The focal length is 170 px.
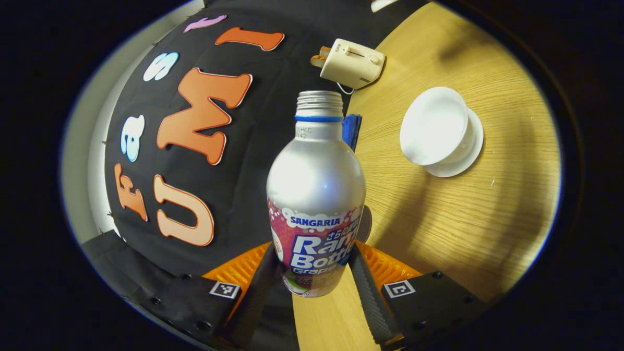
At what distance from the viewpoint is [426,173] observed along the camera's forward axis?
0.154 m

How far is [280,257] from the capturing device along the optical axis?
0.331ft

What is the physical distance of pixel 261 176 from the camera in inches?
19.72

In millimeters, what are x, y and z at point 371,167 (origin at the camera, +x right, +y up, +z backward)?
(106, 17, -284)

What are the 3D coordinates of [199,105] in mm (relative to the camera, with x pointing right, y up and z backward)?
(-377, 271, -421)

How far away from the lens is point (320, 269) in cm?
9.4

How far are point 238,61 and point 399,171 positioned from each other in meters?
0.669

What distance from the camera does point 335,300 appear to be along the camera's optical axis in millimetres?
218

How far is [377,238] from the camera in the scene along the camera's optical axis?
196 millimetres

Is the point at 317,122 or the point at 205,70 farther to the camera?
the point at 205,70

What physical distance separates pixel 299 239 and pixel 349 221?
29 mm

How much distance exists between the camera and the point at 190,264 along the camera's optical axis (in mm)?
458

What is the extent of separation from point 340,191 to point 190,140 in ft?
1.830

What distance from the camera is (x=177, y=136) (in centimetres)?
41.6

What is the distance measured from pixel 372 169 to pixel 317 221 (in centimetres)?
23.1

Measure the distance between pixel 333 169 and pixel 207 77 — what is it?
0.643 meters

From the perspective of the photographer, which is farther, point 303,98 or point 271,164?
point 271,164

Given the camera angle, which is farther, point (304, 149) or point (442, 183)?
point (442, 183)

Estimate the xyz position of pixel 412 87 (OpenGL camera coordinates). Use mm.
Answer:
(173, 171, -210)

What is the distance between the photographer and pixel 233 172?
47.8 cm

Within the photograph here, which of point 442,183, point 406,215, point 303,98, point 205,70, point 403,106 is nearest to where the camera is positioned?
point 303,98

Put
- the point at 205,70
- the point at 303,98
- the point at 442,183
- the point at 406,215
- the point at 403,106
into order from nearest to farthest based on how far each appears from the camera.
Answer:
the point at 303,98, the point at 442,183, the point at 406,215, the point at 403,106, the point at 205,70

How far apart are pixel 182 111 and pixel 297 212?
61.7 centimetres
